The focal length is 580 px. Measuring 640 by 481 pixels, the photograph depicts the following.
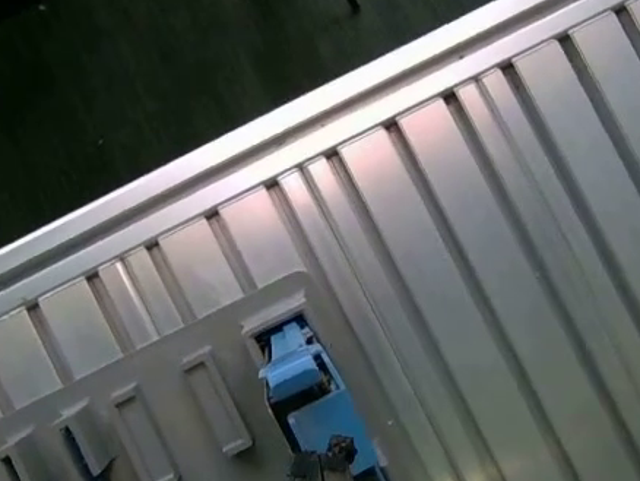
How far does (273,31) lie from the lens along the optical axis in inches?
46.39

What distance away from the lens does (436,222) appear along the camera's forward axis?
0.351 m

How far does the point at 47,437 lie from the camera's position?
12.56 inches

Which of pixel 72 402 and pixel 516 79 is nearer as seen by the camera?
pixel 72 402

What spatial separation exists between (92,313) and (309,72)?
939mm

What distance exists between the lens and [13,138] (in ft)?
3.705

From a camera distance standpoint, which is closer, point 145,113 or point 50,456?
point 50,456

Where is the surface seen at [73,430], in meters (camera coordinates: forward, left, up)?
(0.300, 0.131, -0.101)

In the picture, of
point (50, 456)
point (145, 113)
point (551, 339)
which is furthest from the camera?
point (145, 113)

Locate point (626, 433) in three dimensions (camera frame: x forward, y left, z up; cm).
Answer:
(35.2, -18.0, -11.4)

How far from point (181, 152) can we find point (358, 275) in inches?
34.93

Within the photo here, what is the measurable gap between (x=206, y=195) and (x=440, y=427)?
0.635 ft

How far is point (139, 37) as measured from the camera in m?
1.156

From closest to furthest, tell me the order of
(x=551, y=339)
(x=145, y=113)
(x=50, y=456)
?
(x=50, y=456), (x=551, y=339), (x=145, y=113)

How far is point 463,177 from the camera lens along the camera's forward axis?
0.350 metres

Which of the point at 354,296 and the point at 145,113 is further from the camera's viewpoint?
the point at 145,113

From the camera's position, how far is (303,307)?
0.976 feet

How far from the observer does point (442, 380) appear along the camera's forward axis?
346 millimetres

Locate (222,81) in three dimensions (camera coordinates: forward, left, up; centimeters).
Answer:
(116.6, 19.8, 32.4)

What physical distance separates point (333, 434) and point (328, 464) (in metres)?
0.029

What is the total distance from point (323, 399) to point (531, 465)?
0.220 metres

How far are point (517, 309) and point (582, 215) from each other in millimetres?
69

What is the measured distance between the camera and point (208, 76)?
116.4cm
